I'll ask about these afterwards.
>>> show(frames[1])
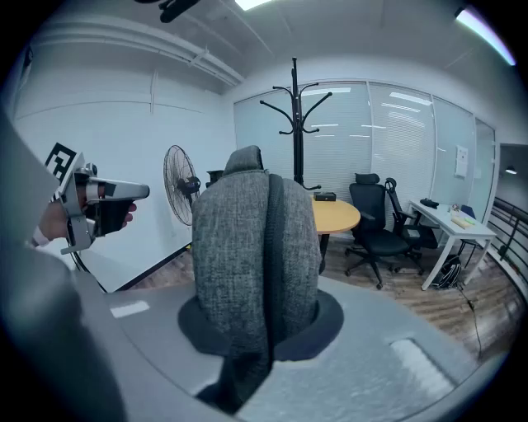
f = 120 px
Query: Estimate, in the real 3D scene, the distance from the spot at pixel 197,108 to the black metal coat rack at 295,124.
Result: 1.89 m
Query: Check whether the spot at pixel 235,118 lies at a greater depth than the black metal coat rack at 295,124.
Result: Yes
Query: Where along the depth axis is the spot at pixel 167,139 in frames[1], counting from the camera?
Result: 1.27 m
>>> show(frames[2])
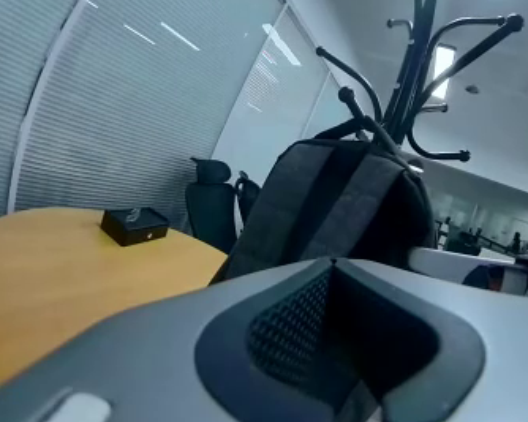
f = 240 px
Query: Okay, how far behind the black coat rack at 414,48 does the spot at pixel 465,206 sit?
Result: 3.25 m
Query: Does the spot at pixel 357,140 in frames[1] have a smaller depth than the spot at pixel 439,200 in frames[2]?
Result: Yes
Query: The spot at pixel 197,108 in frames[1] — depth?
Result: 1.53 m
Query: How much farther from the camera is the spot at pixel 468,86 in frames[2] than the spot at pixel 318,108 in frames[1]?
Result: 0.99 m
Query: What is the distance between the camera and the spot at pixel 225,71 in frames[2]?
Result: 1.37 m
